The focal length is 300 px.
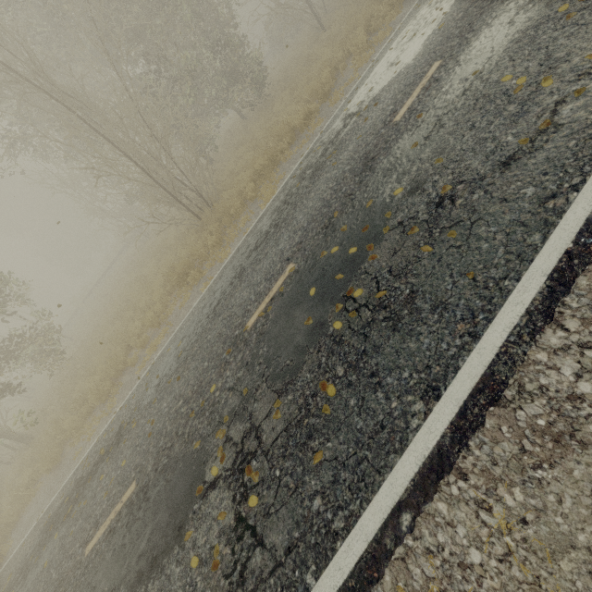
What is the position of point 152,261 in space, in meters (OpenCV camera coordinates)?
(-8.19, -1.98, 16.86)

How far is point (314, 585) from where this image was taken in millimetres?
2648

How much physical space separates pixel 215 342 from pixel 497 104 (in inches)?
242

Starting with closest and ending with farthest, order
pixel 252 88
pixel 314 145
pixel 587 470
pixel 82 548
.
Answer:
pixel 587 470 → pixel 82 548 → pixel 314 145 → pixel 252 88

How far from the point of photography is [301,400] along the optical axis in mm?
3791

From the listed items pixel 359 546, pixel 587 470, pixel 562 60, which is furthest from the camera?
pixel 562 60

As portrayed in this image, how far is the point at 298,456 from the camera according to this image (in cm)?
341

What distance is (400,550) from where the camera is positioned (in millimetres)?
2451

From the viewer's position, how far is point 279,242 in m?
6.59

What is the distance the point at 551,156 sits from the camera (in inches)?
126

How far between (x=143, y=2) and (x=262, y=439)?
59.5 ft

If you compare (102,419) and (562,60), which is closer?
(562,60)

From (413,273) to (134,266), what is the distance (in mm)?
22228

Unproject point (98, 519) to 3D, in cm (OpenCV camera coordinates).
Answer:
(-380, 430, 570)

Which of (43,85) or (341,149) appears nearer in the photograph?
(341,149)

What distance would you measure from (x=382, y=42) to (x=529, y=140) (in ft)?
30.4

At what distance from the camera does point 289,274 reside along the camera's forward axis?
5562 mm

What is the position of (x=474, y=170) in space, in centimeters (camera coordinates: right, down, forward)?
(230, -161, 381)

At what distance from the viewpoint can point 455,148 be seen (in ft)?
13.9

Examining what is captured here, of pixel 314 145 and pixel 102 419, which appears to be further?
pixel 102 419

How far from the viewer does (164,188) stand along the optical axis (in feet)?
37.8

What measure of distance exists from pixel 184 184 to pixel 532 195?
13195 mm

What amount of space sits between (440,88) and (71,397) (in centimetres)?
1682
